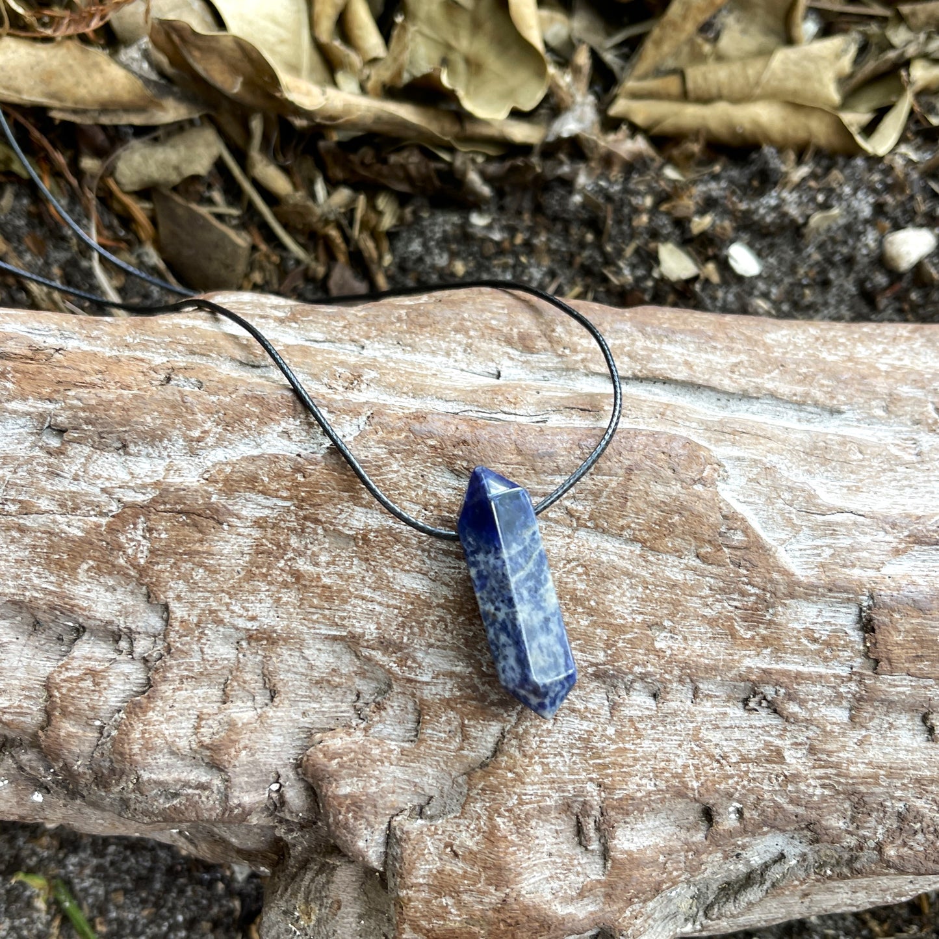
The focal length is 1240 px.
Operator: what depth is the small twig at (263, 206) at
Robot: 23.5 centimeters.
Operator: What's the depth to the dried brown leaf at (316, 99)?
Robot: 21.8 centimeters.
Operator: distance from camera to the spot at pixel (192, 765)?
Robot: 17.9 centimeters.
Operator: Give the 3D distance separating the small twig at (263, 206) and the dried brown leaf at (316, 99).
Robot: 2.6 centimeters.
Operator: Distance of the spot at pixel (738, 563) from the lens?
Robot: 18.5 centimeters.
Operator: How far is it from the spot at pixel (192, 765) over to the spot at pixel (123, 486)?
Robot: 4.2 centimeters.
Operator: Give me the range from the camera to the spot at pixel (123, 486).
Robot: 18.0 centimeters.
